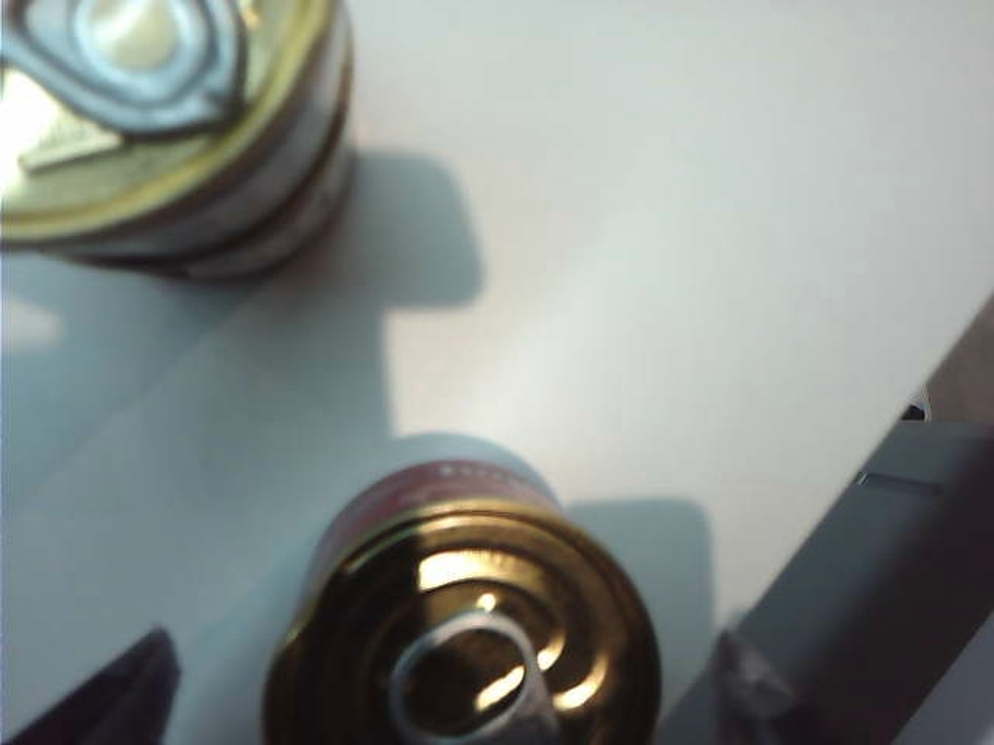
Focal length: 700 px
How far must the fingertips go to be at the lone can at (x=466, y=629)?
5 mm
